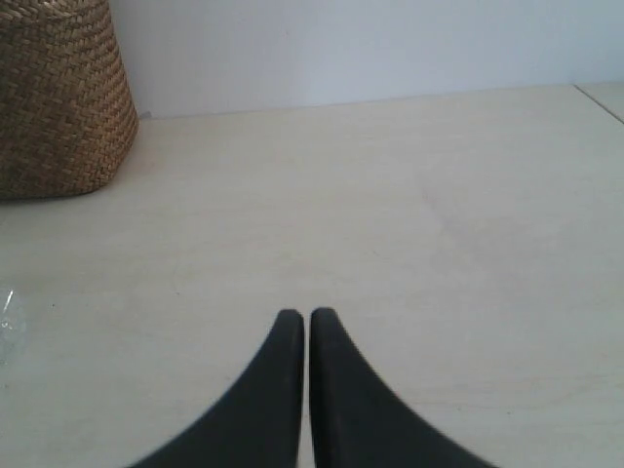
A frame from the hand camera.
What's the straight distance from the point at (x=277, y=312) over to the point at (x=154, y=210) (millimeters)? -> 204
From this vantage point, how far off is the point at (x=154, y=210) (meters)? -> 0.492
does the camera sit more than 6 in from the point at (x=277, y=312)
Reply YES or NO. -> YES
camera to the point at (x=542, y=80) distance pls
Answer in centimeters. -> 67.0
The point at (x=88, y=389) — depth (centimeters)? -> 31.8
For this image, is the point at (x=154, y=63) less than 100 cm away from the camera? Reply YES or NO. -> YES
